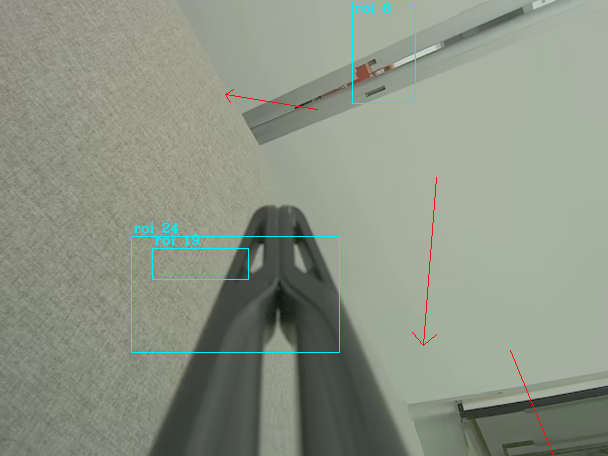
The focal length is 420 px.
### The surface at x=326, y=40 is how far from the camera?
Approx. 66.2 cm.

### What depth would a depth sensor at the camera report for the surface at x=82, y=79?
Approx. 20.5 cm.

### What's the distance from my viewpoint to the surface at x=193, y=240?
Approx. 25.7 cm.

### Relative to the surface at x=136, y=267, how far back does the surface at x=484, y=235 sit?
Approx. 68.6 cm.

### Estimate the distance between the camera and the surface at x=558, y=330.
Approx. 105.6 cm.

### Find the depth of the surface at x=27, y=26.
Approx. 18.0 cm.

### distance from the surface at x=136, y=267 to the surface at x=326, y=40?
Approx. 57.5 cm.

